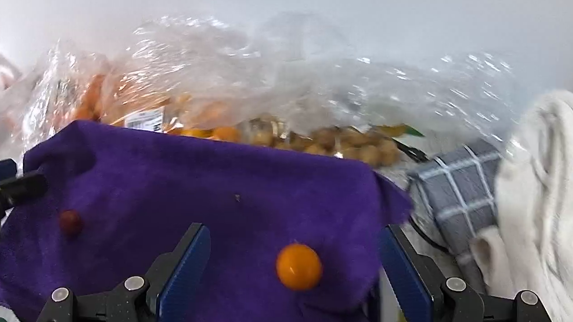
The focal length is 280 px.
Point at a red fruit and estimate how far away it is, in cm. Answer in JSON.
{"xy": [70, 222], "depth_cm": 18.1}
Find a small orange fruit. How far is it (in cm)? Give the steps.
Location: (298, 266)
Endpoints: (275, 267), (322, 267)
Span in the image = 322 - 275 = 47 px
Actual span ≈ 3.2 cm
Depth = focal length × actual span / span in the image = 280 × 3.2 / 47 = 19.1 cm
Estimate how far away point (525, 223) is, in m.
0.178
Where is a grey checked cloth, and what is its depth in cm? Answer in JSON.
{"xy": [460, 191], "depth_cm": 21.8}
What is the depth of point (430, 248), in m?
0.222
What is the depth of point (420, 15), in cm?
26.1
